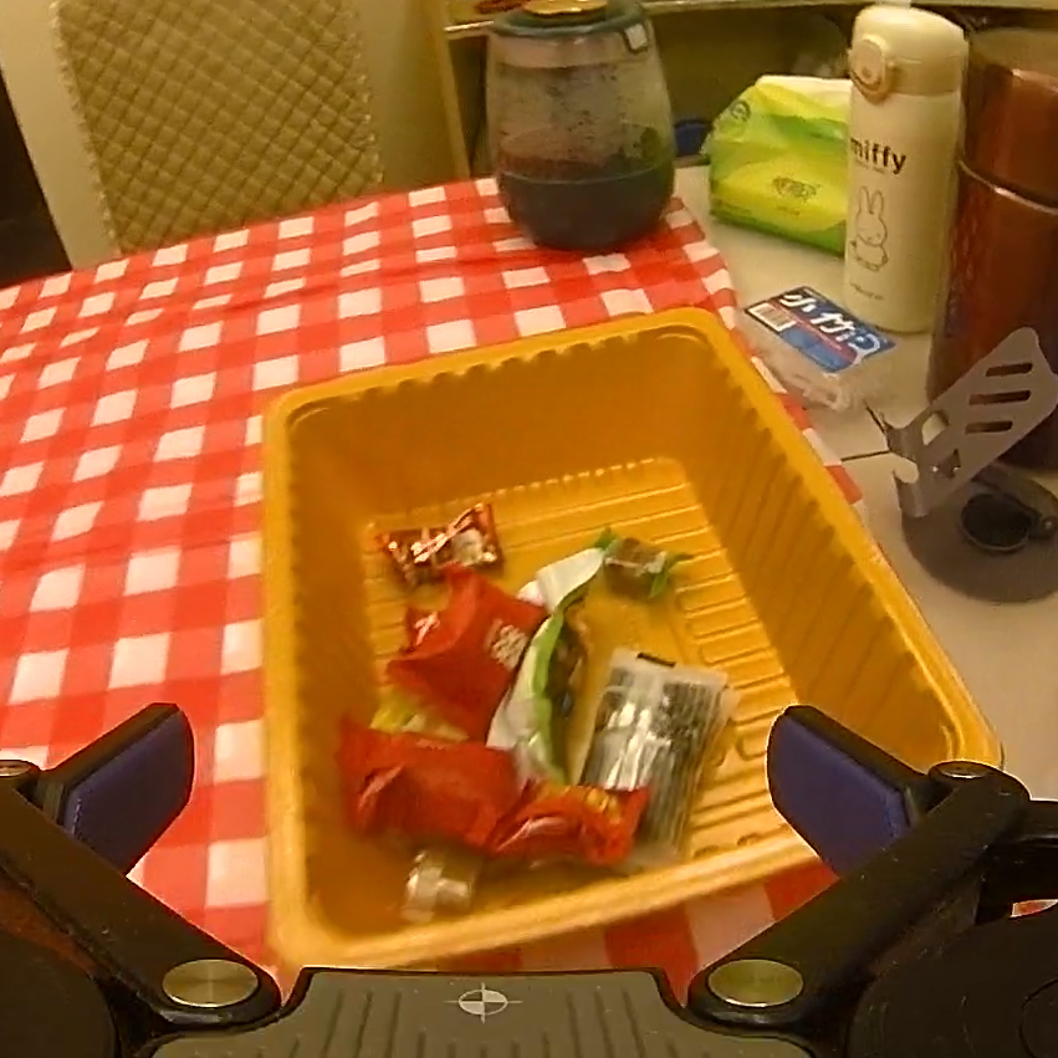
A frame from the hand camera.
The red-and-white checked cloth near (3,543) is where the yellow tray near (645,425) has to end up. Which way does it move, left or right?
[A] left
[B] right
[A]
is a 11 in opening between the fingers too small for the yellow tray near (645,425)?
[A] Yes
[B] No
[B]
